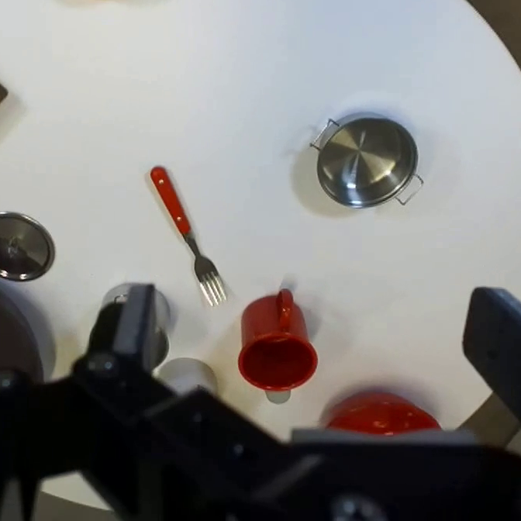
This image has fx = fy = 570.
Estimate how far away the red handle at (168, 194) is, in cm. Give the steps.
Physical size: about 8.6 cm
Opposite edges: (154, 166), (187, 232)
Size in the image = sqrt((187 - 154)^2 + (232 - 166)^2) = 74 px
Distance = focal length * physical size / size in the image = 570 * 8.6 / 74 = 66.2 cm
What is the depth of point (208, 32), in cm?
55.6
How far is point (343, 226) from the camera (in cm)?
65.6
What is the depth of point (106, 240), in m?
0.684
